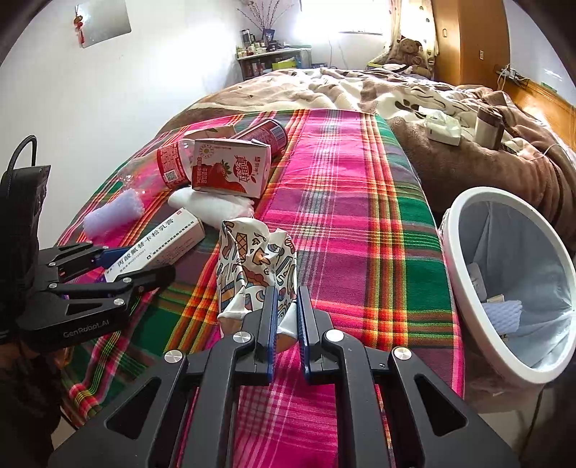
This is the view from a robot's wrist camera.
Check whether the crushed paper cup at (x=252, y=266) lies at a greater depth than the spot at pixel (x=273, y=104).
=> no
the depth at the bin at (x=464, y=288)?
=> 11.9 centimetres
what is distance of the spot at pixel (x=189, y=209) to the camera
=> 20.2 centimetres
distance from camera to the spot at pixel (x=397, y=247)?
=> 15.9 centimetres
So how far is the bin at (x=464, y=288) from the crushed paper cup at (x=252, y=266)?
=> 15.1 centimetres
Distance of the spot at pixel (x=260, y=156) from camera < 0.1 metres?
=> no
